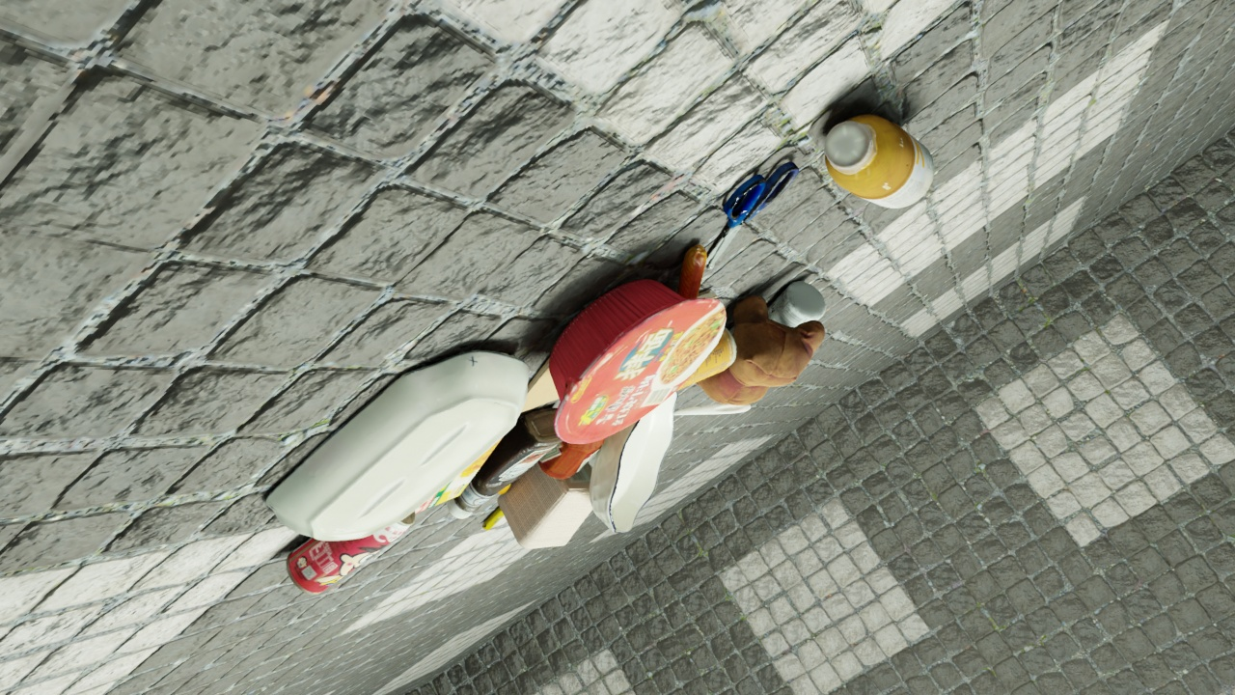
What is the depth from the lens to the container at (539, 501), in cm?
118.9
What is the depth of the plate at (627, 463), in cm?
115.3
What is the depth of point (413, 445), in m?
0.753
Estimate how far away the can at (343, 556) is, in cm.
90.7
